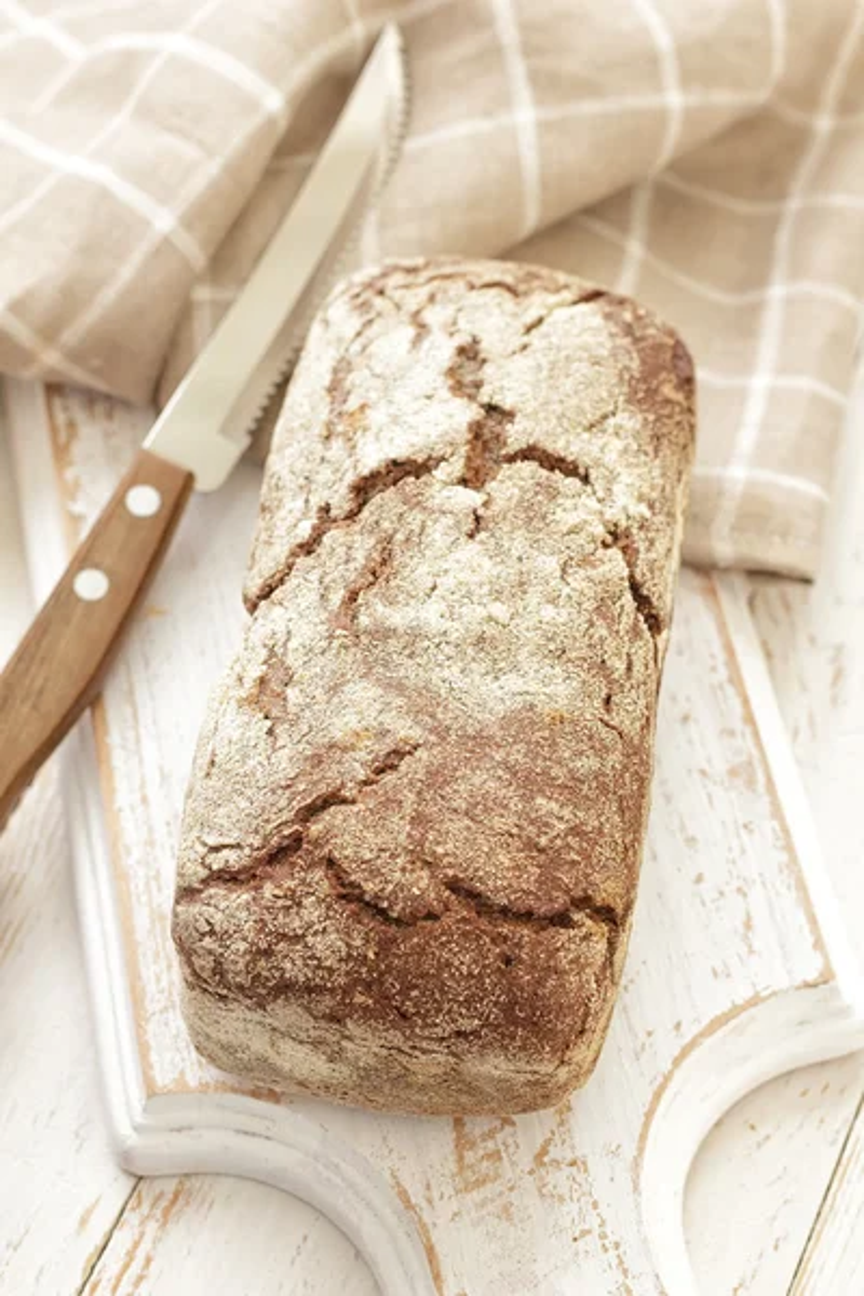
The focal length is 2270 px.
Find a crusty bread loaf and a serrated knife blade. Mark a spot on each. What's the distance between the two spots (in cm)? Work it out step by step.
Crusty bread loaf: at (441, 694), depth ~ 50.7 cm
Serrated knife blade: at (284, 284), depth ~ 61.6 cm
Gap across the image ~ 11.7 cm
Depth gap = 61.6 - 50.7 = 10.9 cm
Total distance = sqrt(gap across the image**2 + depth gap**2) = sqrt(11.7**2 + 10.9**2) = 16.0 cm
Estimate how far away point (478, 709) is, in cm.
50.6
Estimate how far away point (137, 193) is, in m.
0.627
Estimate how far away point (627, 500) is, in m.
0.543
